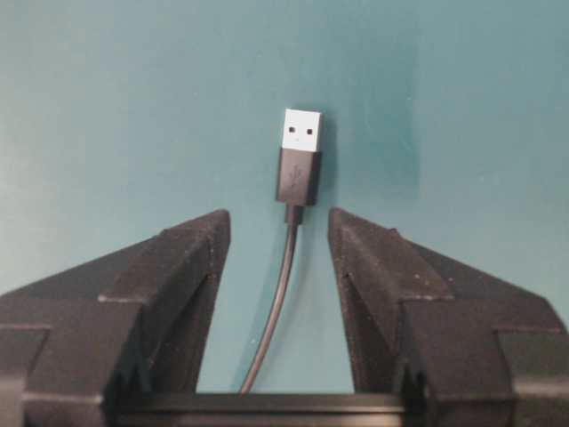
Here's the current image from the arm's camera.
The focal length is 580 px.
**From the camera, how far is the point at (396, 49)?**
I'd estimate 0.19 m.

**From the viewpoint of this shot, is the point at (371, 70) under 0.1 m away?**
No

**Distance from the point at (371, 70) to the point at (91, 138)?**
It's about 0.10 m.

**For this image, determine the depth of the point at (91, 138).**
The depth is 0.19 m.

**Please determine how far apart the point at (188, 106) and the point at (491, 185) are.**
Best guess: 0.11 m.

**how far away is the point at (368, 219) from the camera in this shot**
Estimated at 0.20 m.

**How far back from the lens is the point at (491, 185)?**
I'd estimate 0.20 m.

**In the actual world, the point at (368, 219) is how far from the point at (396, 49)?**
Approximately 0.06 m.

